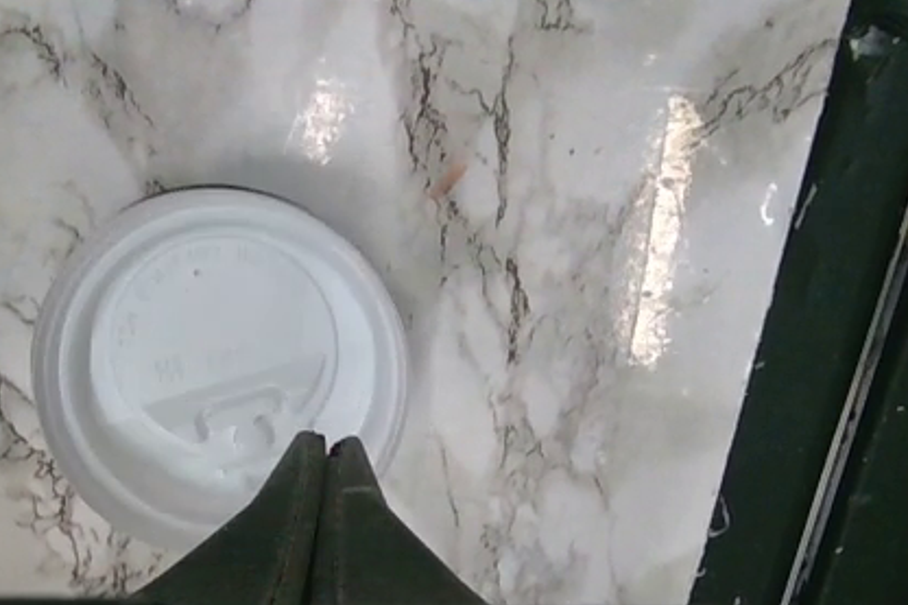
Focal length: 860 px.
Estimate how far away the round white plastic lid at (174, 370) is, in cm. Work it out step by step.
Actual span ~ 9.4 cm
Endpoints: (42, 424), (382, 287)
Span in pixels = sqrt((382 - 42)**2 + (424 - 287)**2) = 367 px
Distance = focal length * actual span / span in pixels = 860 * 9.4 / 367 = 22.0 cm
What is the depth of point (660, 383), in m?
0.243
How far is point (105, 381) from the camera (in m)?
0.222
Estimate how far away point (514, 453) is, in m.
0.255
